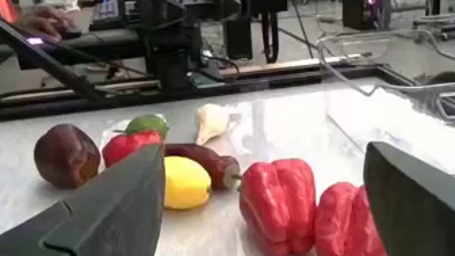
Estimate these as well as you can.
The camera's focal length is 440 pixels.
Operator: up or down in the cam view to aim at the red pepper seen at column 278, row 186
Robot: Down, in the image.
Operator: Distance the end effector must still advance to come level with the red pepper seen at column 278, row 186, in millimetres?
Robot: Approx. 220 millimetres.
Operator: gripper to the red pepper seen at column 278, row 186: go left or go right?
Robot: Going by the photo, right.
